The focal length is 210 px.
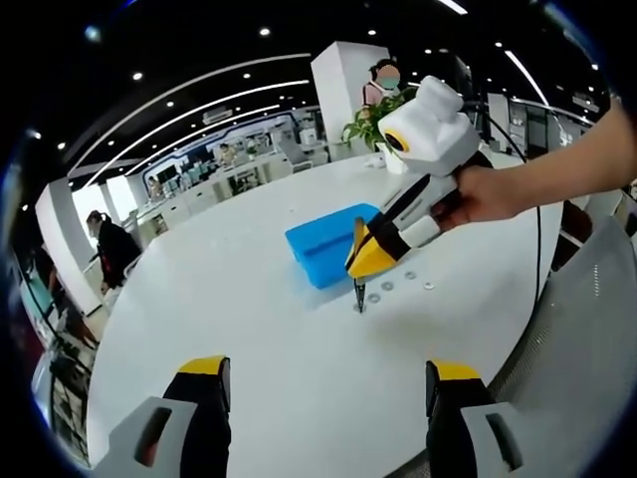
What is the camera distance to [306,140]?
288.6cm

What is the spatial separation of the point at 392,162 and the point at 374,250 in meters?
0.666

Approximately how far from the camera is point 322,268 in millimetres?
285

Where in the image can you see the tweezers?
[358, 295]

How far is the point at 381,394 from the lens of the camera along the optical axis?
0.542 feet

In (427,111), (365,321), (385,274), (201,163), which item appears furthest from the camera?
(201,163)

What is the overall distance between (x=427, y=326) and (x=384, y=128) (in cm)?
21.2

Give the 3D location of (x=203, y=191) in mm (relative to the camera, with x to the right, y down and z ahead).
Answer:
(-1479, -770, 2057)

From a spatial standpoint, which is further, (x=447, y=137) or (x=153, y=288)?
(x=153, y=288)

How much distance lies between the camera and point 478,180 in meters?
0.139

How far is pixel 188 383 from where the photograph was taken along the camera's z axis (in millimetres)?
64

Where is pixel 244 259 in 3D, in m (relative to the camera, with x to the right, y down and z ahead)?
(-0.183, 0.005, 0.425)

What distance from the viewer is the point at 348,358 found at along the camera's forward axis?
0.207 m

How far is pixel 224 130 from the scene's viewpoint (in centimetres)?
370.6

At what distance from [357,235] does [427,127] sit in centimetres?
12.6

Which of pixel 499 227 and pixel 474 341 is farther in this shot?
pixel 499 227

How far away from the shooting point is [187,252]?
0.540m

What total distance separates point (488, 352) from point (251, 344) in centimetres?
28.7
